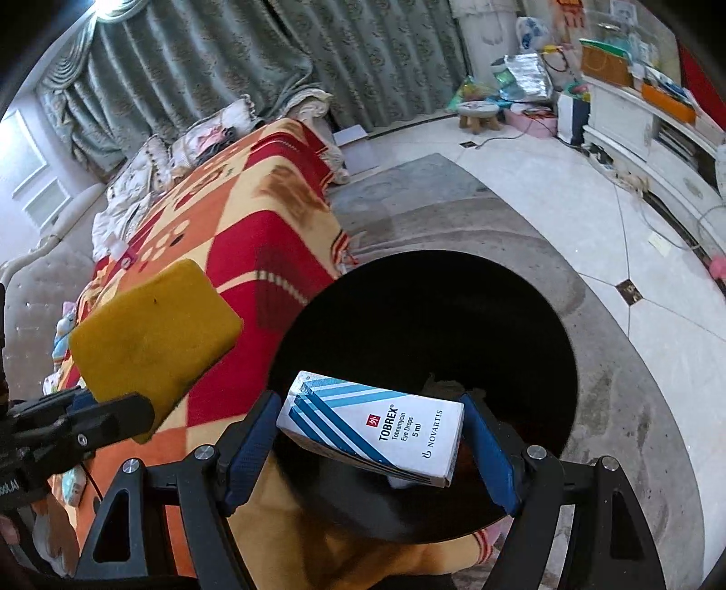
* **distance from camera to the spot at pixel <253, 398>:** 17.3 centimeters.
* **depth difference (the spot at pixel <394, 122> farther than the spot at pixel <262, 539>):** 158.2 centimeters.
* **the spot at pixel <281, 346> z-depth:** 19.5 centimeters.
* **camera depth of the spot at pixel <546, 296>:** 64.2 centimeters.
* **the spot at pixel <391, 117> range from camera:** 166.3 centimeters.
